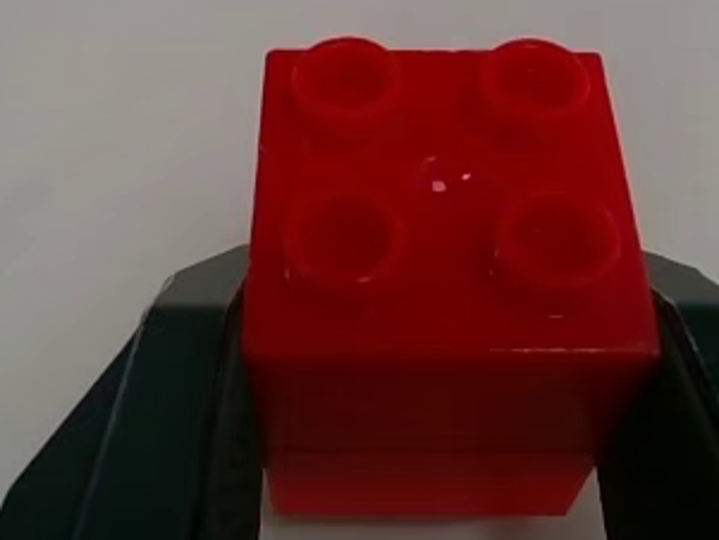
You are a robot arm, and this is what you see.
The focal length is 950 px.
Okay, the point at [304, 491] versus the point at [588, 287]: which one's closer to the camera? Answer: the point at [588, 287]
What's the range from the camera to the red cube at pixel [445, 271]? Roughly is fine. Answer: 7 centimeters
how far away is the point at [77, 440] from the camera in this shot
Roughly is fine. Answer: 7 centimeters
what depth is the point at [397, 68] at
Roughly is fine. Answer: 8 centimeters
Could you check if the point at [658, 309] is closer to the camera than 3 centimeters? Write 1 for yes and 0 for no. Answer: 0
